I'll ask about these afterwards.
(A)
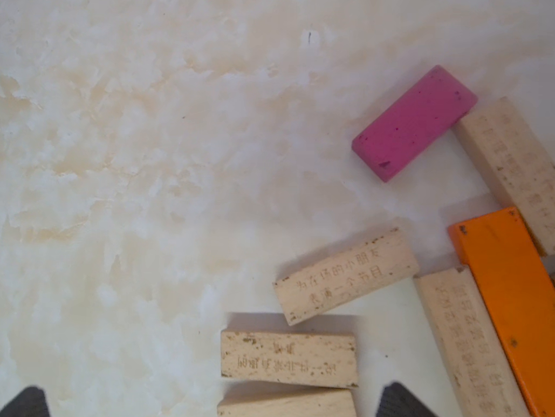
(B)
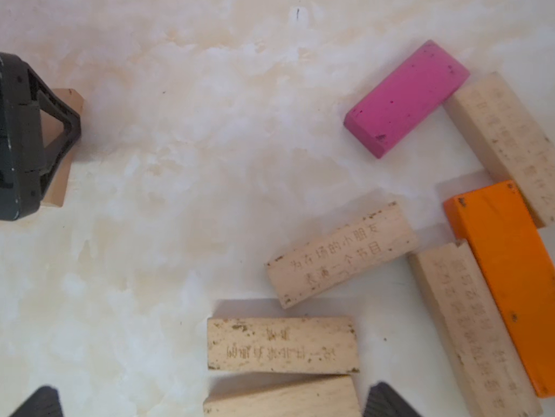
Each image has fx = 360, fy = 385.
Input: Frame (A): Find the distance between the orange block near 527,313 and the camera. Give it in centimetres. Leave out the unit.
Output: 20.2
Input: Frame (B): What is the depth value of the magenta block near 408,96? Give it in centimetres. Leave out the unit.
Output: 21.5
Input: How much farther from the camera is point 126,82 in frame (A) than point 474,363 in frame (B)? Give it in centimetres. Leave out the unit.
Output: 8.0
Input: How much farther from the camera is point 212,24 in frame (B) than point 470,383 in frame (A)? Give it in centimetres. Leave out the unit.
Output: 4.5
